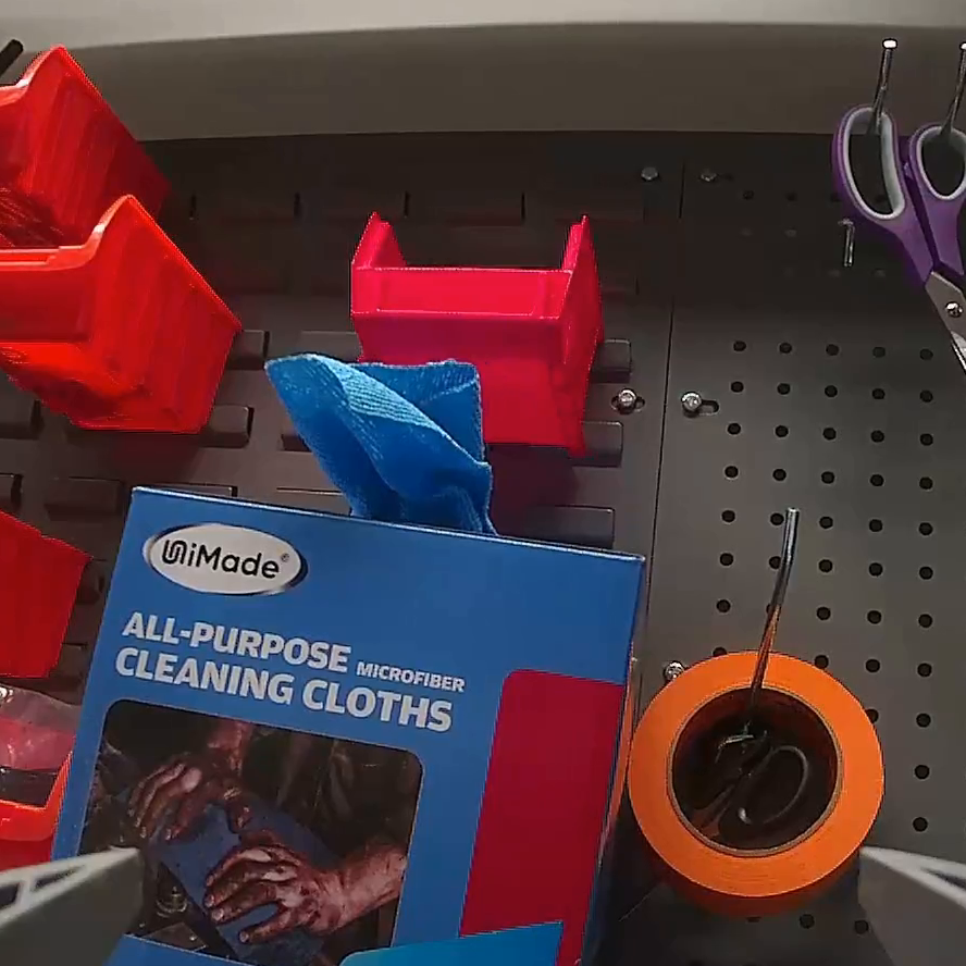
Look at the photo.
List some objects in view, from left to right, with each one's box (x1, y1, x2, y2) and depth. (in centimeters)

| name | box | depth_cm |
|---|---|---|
| red plastic bin | [350, 214, 602, 453] | 46.8 |
| orange tape roll | [629, 652, 884, 916] | 45.0 |

